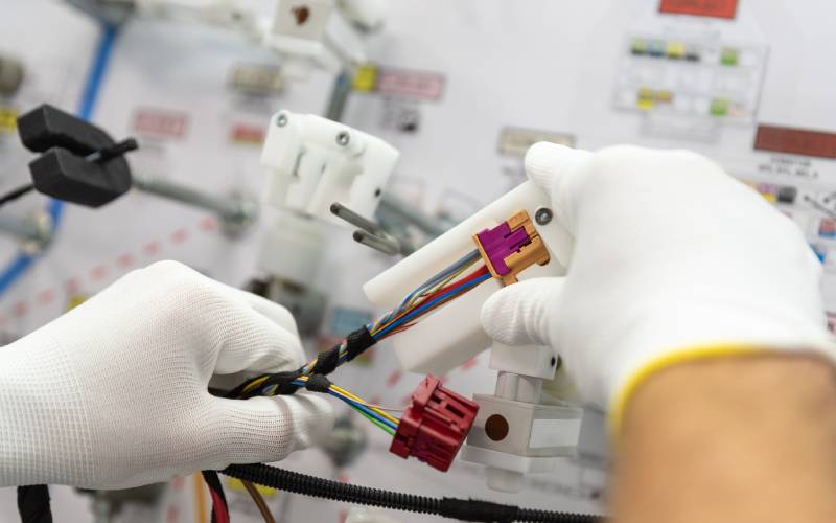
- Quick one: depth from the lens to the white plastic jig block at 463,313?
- About 50.9cm.
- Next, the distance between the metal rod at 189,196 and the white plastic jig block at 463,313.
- About 22.9cm.
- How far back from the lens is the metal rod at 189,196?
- About 66.5cm.
